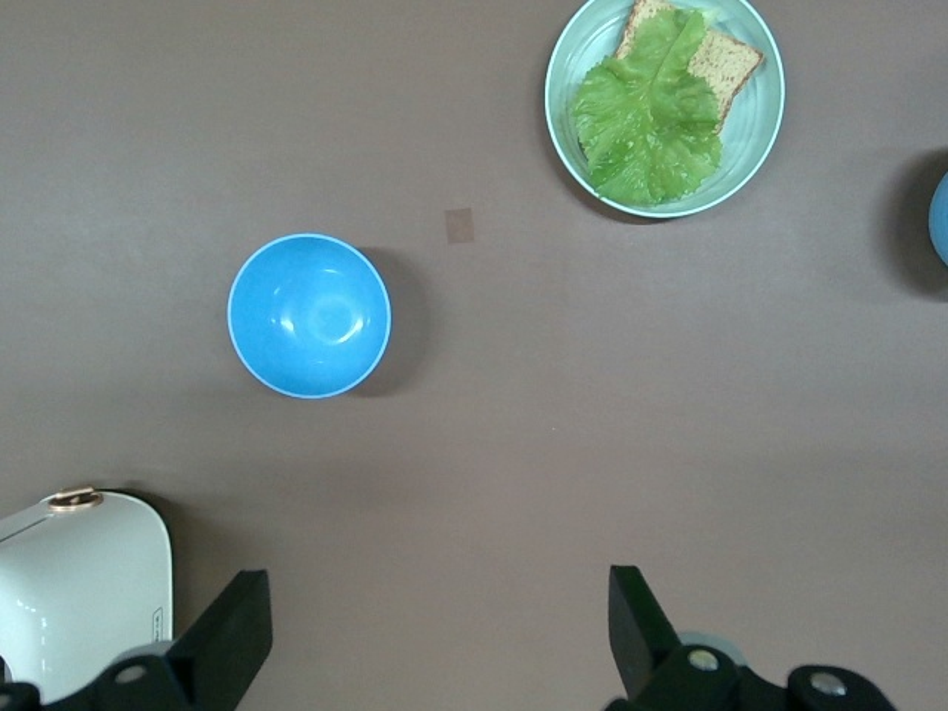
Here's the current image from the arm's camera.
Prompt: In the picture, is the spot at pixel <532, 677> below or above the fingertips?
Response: below

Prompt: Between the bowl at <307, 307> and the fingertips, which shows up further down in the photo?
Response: the fingertips

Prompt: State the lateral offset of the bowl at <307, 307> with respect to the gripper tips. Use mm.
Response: left: 144 mm

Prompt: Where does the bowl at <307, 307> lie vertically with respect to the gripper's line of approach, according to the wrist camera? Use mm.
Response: up: 80 mm

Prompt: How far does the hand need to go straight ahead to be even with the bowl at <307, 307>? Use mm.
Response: approximately 358 mm

